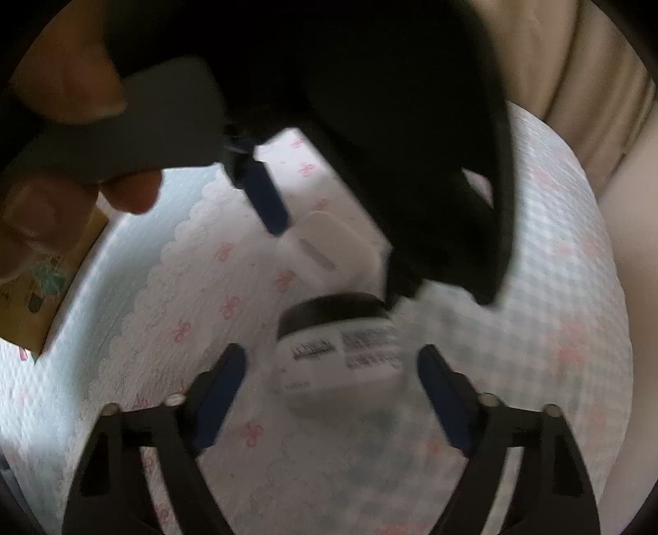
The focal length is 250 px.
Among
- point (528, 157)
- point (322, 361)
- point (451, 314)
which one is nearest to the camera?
point (322, 361)

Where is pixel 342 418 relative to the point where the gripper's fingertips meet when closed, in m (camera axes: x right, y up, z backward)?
(0.005, -0.033, 0.014)

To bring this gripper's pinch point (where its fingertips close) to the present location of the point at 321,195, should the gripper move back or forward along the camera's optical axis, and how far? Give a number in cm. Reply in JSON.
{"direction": "forward", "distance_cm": 4.8}

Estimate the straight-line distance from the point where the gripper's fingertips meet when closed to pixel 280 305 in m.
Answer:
0.04

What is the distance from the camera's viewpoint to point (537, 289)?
0.484ft

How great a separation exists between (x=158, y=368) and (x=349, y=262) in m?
0.13

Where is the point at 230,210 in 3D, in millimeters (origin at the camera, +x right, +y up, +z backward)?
(-73, 51, -170)

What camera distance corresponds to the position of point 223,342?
0.13m

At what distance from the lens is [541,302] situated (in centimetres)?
14.3

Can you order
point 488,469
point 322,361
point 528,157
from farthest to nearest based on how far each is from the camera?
point 528,157, point 322,361, point 488,469

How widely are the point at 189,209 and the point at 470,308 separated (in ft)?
0.70

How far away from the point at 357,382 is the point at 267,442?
64 millimetres

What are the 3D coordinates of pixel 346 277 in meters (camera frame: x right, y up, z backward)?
(0.008, 0.002, -0.139)

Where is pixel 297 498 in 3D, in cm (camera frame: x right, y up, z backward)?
(-1.7, -11.1, -9.3)

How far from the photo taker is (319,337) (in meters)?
0.10

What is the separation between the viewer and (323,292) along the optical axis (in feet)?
0.46

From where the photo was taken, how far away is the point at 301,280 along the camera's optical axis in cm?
14.8

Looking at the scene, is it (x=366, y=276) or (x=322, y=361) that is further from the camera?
(x=366, y=276)

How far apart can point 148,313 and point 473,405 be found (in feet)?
0.60

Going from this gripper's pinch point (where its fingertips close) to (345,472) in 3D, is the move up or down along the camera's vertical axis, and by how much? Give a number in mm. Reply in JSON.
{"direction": "down", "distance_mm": 60}

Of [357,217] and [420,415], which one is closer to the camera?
[420,415]

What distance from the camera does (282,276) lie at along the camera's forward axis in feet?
0.49

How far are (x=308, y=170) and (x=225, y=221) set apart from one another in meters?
0.08

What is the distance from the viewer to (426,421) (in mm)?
113

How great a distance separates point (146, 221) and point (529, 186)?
37.6cm

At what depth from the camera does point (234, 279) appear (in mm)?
147

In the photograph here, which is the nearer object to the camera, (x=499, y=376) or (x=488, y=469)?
(x=488, y=469)
